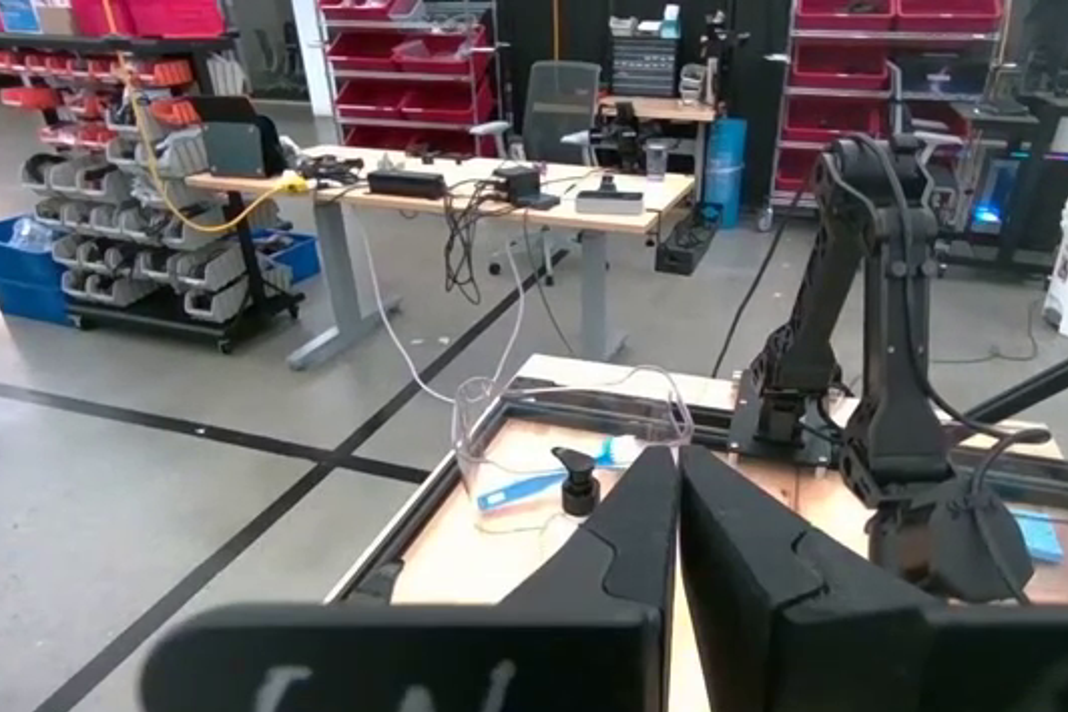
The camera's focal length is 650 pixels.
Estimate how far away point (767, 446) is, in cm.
81.4
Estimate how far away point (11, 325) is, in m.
2.970
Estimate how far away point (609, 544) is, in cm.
7.0
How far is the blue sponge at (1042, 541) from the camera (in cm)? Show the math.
True span ~ 6.2 cm
Endpoints: (1029, 511), (1052, 563)
Span in the image = sqrt((1052 - 1029)**2 + (563 - 511)**2) = 57 px
Distance = focal length * true span / span in the image = 650 * 6.2 / 57 = 70.7 cm
